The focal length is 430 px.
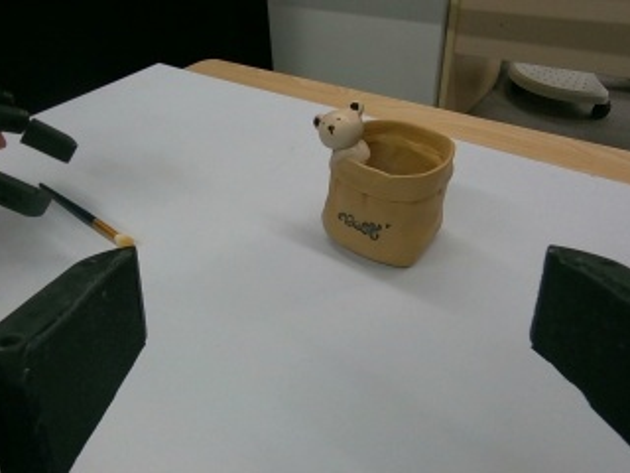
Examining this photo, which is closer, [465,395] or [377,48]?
[465,395]

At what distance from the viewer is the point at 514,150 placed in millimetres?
434

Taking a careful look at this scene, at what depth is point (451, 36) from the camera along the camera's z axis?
4.549 feet

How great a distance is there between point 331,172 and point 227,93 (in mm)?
333

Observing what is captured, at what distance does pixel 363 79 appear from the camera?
164.6 cm

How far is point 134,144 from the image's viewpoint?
46.1cm

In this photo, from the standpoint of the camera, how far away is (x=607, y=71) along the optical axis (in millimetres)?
1213

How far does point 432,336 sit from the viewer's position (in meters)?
0.254

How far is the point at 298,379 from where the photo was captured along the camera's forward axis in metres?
0.237

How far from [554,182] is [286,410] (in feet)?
0.951

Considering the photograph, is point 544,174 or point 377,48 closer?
point 544,174

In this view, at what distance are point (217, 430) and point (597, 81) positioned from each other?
1.945m

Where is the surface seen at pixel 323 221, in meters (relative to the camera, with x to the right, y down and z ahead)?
(0.006, -0.011, 0.313)

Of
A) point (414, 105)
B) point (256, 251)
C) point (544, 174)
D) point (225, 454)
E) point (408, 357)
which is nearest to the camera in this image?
point (225, 454)

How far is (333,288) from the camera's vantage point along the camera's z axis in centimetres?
28.6

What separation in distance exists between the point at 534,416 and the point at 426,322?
7.3 centimetres

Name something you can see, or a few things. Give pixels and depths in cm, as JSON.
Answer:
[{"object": "brush", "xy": [93, 223], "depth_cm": 35.3}, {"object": "cup", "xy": [388, 198], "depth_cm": 25.9}]

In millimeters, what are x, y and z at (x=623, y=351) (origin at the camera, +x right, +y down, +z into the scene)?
(51, 19, 72)
